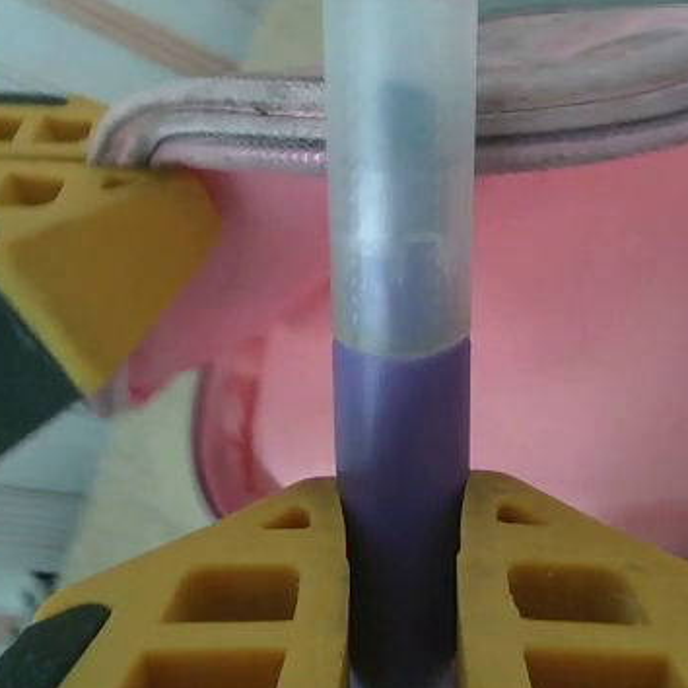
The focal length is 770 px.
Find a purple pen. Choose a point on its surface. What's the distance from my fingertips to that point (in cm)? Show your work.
Where the fingertips would meet: pixel (409, 518), depth ≈ 9.4 cm
Purple pen: pixel (401, 43), depth ≈ 7.0 cm
Ahead = object depth - fingertip depth = 7.0 - 9.4 = -2.4 cm
Right of the fingertips ≈ -0.1 cm
Down from the fingertips ≈ -5.2 cm
Distance = √(ahead² + right² + down²) = √((-2.4)² + (-0.1)² + (-5.2)²) = 5.7 cm
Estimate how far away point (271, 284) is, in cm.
16.7
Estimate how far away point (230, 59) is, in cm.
70.7
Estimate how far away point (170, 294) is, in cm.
14.1
